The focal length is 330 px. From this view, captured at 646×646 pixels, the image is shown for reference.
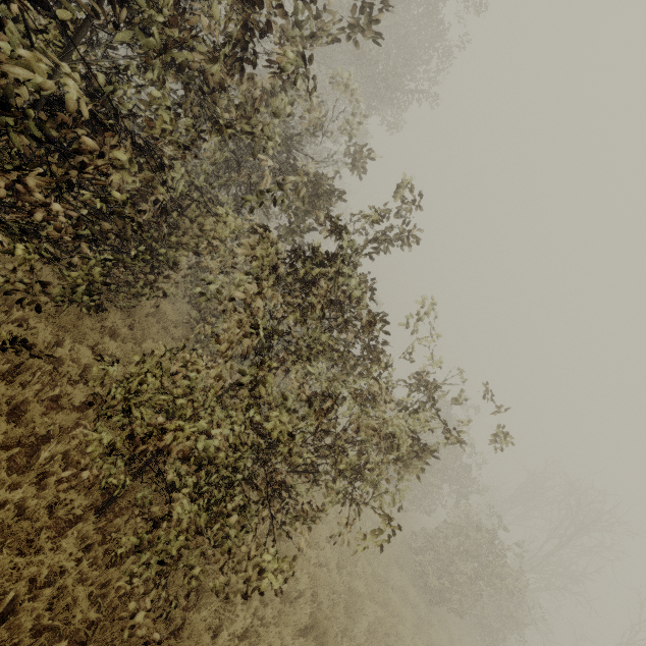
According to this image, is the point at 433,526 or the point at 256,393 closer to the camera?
the point at 256,393

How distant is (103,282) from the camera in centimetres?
484

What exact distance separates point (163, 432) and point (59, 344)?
4020 mm

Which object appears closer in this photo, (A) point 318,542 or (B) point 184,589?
(B) point 184,589

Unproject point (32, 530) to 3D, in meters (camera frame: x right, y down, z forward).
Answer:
(-3.29, 2.34, 3.68)

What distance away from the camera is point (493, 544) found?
14.3 m

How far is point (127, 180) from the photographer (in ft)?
9.77

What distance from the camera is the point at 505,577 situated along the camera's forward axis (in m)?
13.3

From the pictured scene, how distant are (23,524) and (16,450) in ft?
3.27

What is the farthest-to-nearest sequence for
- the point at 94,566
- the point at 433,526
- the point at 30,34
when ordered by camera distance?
1. the point at 433,526
2. the point at 94,566
3. the point at 30,34

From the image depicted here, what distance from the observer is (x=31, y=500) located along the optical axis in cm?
414

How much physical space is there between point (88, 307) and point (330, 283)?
4.51 metres

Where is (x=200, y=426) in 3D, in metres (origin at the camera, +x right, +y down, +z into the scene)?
(-1.17, 0.98, 3.10)

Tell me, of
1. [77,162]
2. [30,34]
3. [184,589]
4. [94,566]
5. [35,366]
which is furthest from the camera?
[35,366]

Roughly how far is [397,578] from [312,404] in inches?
507

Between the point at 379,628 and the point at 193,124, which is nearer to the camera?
the point at 193,124

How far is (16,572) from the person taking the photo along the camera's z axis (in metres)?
3.50

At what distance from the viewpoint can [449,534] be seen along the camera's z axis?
15720mm

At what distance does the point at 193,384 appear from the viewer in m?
3.68

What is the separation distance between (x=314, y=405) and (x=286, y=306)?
1132 millimetres

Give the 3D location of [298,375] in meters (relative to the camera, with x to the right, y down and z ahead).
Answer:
(-0.31, 0.64, 3.96)

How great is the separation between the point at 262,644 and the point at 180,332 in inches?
304

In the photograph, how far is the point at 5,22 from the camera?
2.14m
